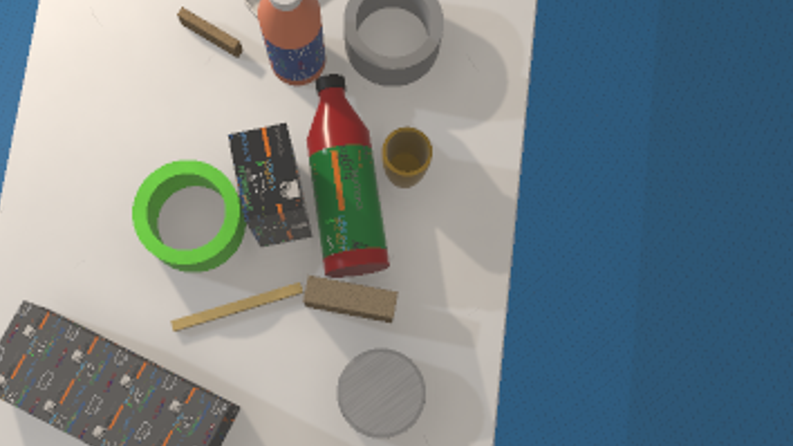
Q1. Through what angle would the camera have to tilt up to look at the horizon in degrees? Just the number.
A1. 77

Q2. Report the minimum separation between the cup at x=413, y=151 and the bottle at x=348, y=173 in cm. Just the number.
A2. 0.8

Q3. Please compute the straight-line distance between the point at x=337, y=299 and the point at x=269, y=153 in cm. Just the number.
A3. 15.5

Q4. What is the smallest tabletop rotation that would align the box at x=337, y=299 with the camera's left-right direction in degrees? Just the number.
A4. 10

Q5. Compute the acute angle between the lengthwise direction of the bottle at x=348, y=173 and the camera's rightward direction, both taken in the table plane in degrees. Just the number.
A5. 81

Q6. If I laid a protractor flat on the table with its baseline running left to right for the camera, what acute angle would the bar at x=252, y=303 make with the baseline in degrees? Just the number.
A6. 17

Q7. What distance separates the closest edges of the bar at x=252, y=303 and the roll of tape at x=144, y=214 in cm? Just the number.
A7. 4.0

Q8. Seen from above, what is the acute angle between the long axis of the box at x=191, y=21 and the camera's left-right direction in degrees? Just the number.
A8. 32

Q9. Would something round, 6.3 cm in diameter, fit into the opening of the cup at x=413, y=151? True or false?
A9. false

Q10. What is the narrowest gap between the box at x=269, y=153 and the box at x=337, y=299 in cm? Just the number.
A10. 4.5

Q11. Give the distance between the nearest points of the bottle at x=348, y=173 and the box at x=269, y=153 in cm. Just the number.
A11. 0.8

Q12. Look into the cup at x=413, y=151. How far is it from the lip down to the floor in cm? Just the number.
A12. 6.0

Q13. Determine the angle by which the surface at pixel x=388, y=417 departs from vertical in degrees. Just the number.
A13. 89

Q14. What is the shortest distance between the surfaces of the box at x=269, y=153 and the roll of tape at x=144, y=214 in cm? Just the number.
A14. 0.9

